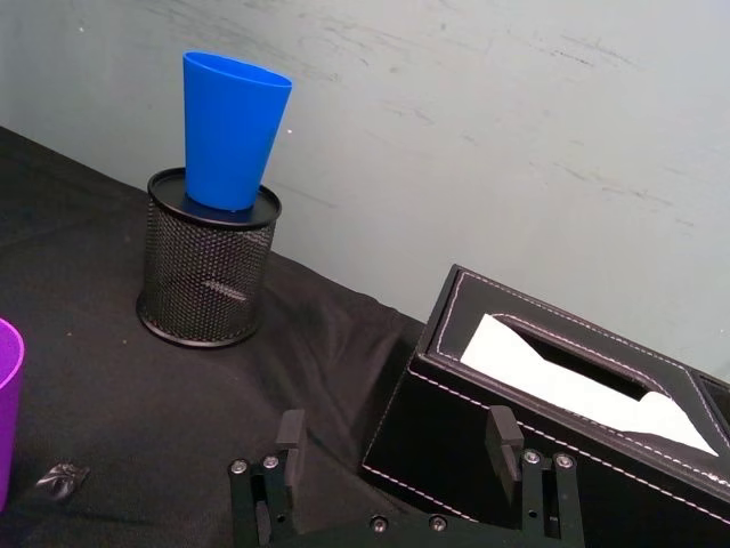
how long is the blue cup at column 236, row 99
About 0.095 m.
How wide is the blue cup at column 236, row 99, so I know how far to open the claw?
That'd be about 0.051 m.
